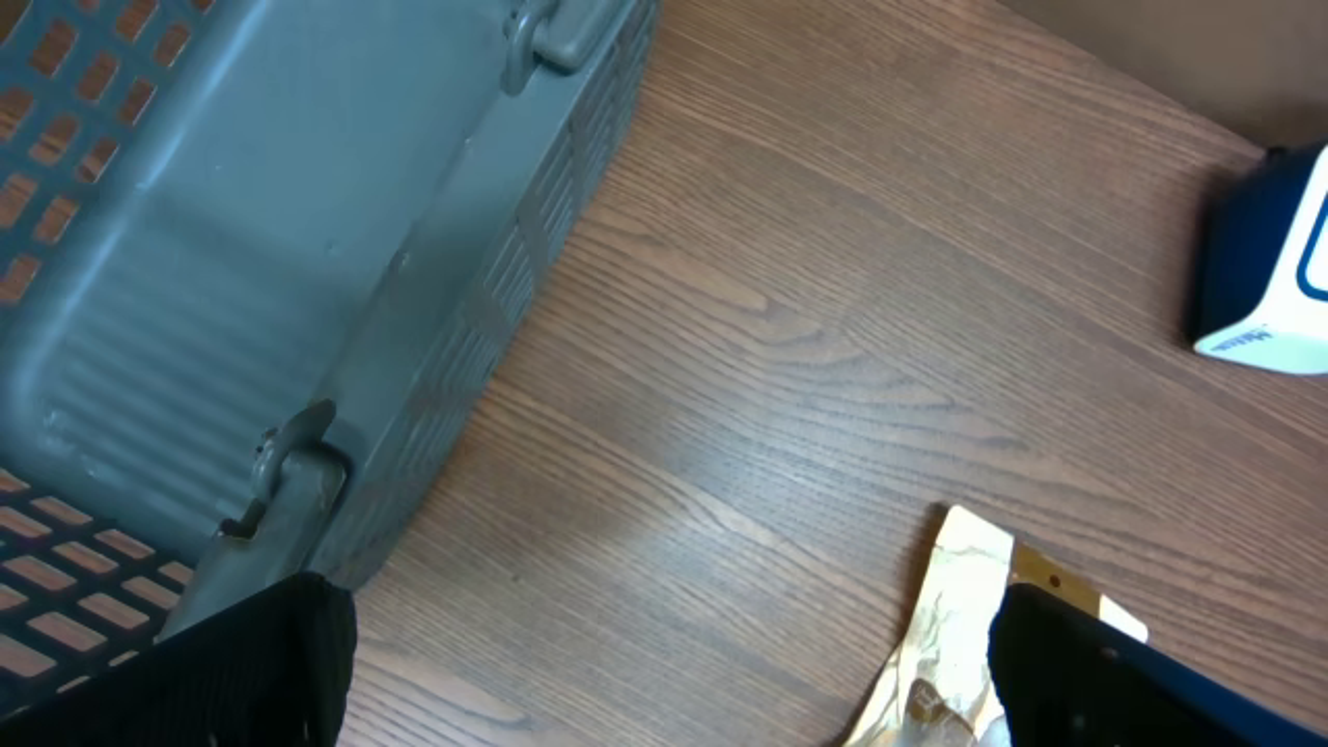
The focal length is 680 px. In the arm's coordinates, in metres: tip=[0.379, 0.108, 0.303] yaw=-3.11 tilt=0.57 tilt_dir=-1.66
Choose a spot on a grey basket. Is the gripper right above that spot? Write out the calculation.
Grey basket: at (301, 169)
Going straight down, the gripper lands at: (622, 485)
Error right in the image ≈ -0.193 m
Error up in the image ≈ 0.183 m
Image right, in the arm's axes = (cos(yaw), sin(yaw)) = (cos(-3.11), sin(-3.11)) = (-1.000, -0.032)
Image up, in the arm's axes = (-sin(yaw), cos(yaw)) = (0.032, -1.000)
Move = error right × image right + error up × image up = -0.193 × (-1.000, -0.032) + 0.183 × (0.032, -1.000) = (0.199, -0.177) m
Target = tip + move = (0.379, 0.108) + (0.199, -0.177) = (0.578, -0.069) m
Length of the move = √(0.199² + (-0.177)²) = 0.266 m
Lined up (within 0.02 m)? 0.266 ≥ 0.02, so no
